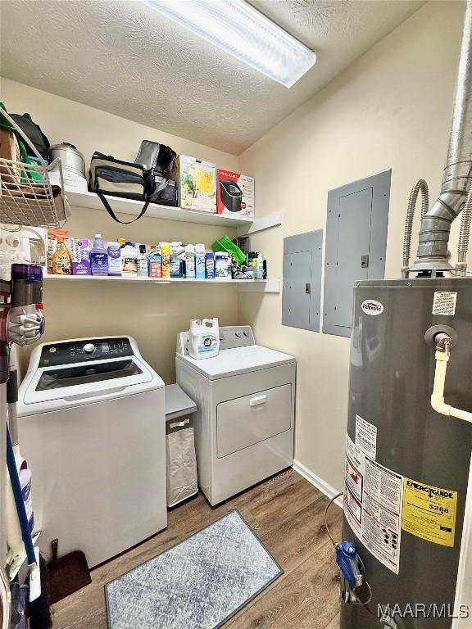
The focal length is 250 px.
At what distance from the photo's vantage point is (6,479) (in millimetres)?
699

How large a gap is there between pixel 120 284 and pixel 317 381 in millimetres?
1633

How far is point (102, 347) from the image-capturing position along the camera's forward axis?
1.70 m

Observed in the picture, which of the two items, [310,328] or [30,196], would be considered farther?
[310,328]

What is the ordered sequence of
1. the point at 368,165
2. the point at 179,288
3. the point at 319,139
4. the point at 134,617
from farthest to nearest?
the point at 179,288, the point at 319,139, the point at 368,165, the point at 134,617

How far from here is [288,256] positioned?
76.5 inches

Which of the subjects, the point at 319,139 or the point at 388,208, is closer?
the point at 388,208

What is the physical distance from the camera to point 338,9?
1.14 meters

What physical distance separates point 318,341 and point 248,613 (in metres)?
1.39

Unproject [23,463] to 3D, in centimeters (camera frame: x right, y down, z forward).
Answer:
(-75, 53, 89)

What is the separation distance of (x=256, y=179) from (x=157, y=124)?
2.86 feet

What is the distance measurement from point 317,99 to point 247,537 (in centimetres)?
271

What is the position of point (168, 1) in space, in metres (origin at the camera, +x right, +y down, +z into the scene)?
(-0.28, -1.32, 1.06)

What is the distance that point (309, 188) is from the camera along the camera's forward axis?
1743 millimetres

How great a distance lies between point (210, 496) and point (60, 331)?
1.52 m

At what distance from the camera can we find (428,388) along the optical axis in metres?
0.68

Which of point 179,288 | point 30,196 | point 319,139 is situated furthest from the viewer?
point 179,288

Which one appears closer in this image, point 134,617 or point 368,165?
point 134,617

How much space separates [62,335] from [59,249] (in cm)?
64

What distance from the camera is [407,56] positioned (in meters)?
1.20

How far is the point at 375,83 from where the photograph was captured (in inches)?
52.4

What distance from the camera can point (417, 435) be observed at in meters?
0.70

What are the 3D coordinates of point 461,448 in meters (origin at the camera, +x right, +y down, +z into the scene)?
(0.58, 0.34, 0.65)
